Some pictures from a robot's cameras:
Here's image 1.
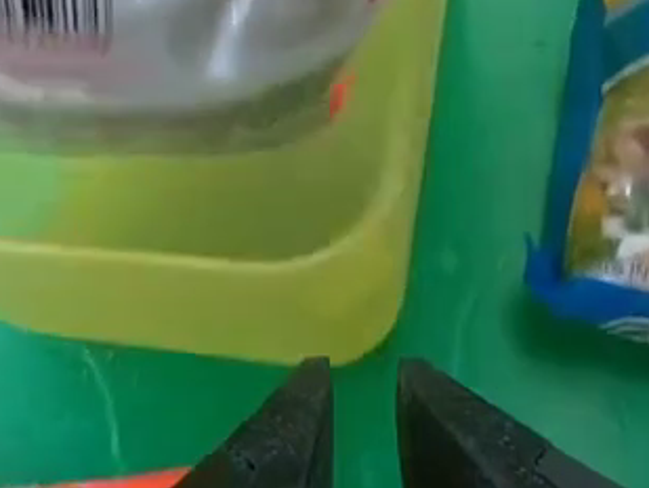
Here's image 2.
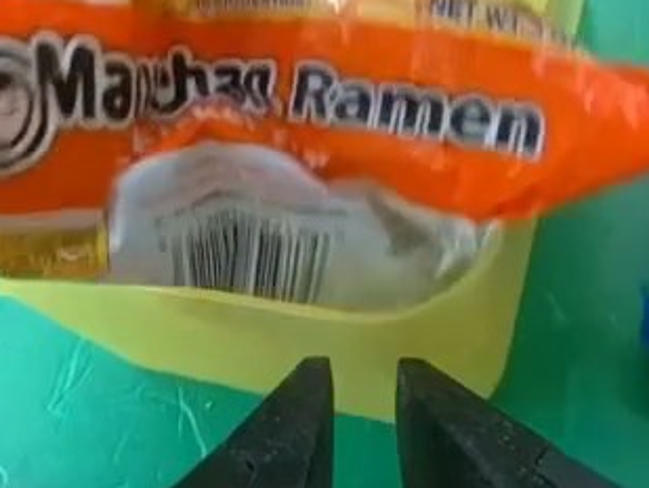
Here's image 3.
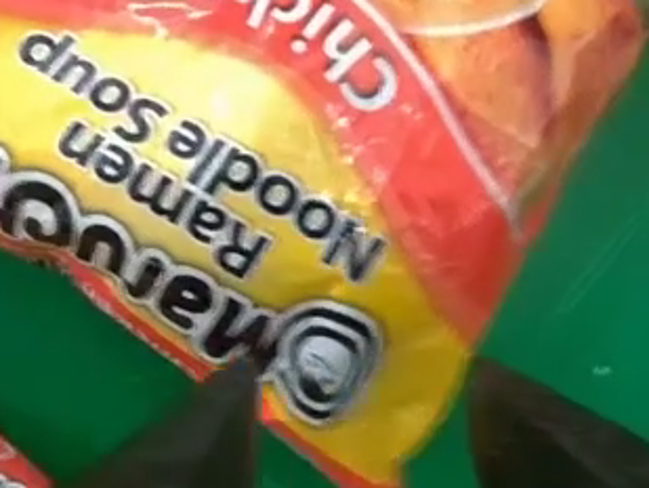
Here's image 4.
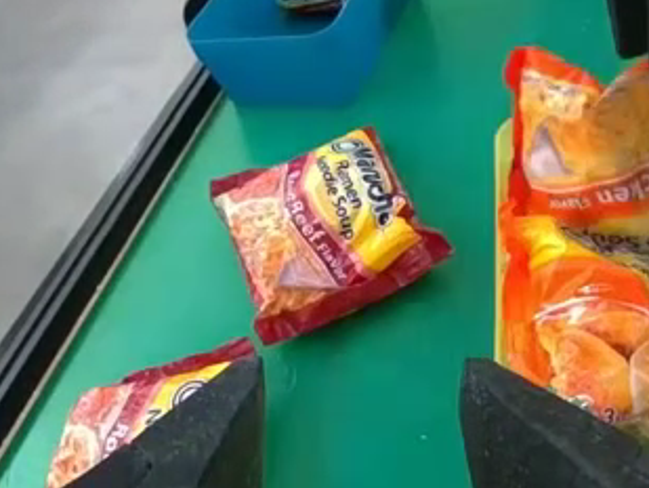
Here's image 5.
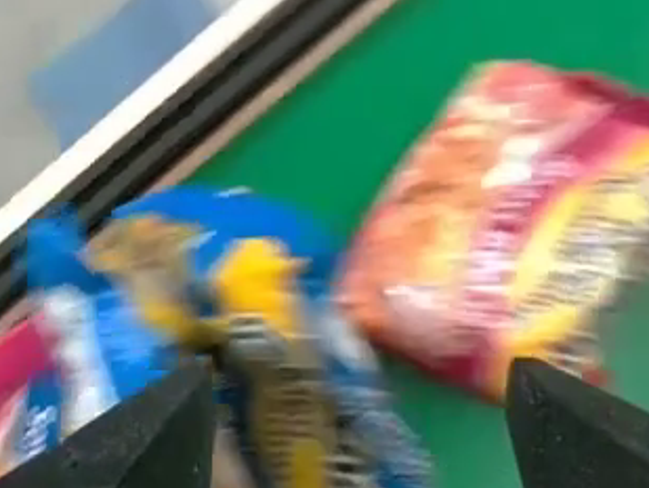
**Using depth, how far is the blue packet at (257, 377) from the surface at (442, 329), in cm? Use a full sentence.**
The surface at (442, 329) lies at a distance from the blue packet at (257, 377) of about 8.6 cm.

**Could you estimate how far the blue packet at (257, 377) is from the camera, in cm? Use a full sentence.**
The distance from the camera to the blue packet at (257, 377) is 18.8 cm.

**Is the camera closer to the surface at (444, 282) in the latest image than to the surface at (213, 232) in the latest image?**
no

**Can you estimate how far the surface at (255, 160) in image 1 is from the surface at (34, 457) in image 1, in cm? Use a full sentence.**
As the crow flies, the surface at (34, 457) in image 1 to the surface at (255, 160) in image 1 is 9.7 cm.

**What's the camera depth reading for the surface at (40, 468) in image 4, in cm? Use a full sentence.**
The surface at (40, 468) in image 4 is at a depth of 37.4 cm.

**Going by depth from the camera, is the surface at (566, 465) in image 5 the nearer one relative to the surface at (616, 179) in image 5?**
yes

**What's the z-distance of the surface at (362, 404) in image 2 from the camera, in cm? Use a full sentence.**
From the lens, the surface at (362, 404) in image 2 is about 15.4 cm away.

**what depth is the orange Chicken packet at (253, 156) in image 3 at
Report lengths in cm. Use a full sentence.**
The photo places the orange Chicken packet at (253, 156) in image 3 at a depth of 10.9 cm.

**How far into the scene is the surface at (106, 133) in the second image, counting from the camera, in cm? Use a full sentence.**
Seen from the camera, the surface at (106, 133) in the second image lies at a depth of 10.1 cm.

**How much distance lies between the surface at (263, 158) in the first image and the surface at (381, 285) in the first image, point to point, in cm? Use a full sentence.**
The real-world distance between the surface at (263, 158) in the first image and the surface at (381, 285) in the first image is approximately 7.0 cm.

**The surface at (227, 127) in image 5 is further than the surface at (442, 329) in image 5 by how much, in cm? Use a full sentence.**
Relative to the camera, the surface at (227, 127) in image 5 is deeper than the surface at (442, 329) in image 5 by 5.9 cm.

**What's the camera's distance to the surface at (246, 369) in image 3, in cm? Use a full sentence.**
The range from the camera to the surface at (246, 369) in image 3 is 10.0 cm.

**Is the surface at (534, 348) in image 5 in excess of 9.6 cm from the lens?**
yes

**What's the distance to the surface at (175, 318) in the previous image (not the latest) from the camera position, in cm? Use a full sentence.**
Looking through the camera, the surface at (175, 318) in the previous image (not the latest) is about 41.7 cm away.

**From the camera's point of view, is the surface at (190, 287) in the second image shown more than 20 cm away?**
no

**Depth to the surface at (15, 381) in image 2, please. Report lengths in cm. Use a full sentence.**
From the lens, the surface at (15, 381) in image 2 is about 19.9 cm away.

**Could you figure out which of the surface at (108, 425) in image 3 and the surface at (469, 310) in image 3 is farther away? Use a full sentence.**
As for the surface at (108, 425) in image 3 and the surface at (469, 310) in image 3, the farther away is the surface at (108, 425) in image 3.

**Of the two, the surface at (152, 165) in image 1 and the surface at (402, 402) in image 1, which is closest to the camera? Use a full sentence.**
In the comparison between the surface at (152, 165) in image 1 and the surface at (402, 402) in image 1, the closer to the camera is the surface at (402, 402) in image 1.

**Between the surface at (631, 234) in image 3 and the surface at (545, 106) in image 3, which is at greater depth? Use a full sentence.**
Given the surface at (631, 234) in image 3 and the surface at (545, 106) in image 3, the farther one from the lens is the surface at (631, 234) in image 3.

